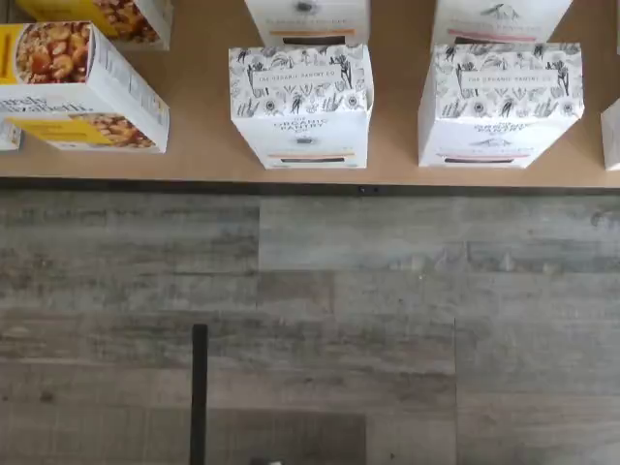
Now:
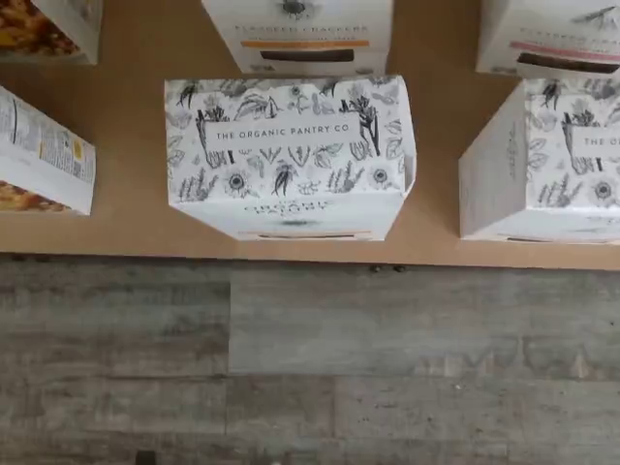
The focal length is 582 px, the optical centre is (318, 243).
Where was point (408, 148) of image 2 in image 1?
[368, 84]
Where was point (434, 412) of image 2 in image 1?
[403, 295]
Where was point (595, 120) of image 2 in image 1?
[474, 67]
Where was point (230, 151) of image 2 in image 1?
[266, 88]
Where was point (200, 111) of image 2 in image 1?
[249, 65]
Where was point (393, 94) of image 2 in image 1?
[359, 53]
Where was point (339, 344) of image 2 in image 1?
[337, 249]
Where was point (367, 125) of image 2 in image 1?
[345, 71]
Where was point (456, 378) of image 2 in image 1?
[420, 271]
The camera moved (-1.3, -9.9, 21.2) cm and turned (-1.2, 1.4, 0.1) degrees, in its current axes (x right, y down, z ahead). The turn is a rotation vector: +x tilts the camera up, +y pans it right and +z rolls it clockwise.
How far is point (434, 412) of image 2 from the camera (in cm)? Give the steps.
Same point in image 1: (403, 295)
Lens distortion: small
Without the rotation = (403, 295) rotated by (1.2, -1.4, -0.1) degrees = (388, 282)
Shift in y = 282 - 412 = -130 px
Pixels from centre = 282 - 243 = 39 px
Depth = (focal length · move down - pixels from centre · move ahead) / shift = (582 · (-9.9) - 39 · 21.2) / (-130) = (-5761.8 - 826.8) / (-130) = -6588.6 / (-130) = 50.7 cm
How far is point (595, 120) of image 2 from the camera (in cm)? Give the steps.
Same point in image 1: (474, 67)
Lens distortion: small
Without the rotation = (474, 67) rotated by (1.2, -1.4, -0.1) degrees = (460, 54)
Shift in x = 460 - 595 = -135 px
Pixels from centre = 460 - 318 = 142 px
Depth = (focal length · move right - pixels from centre · move ahead) / shift = (582 · (-1.3) - 142 · 21.2) / (-135) = (-756.6 - 3010.4) / (-135) = -3767 / (-135) = 27.9 cm
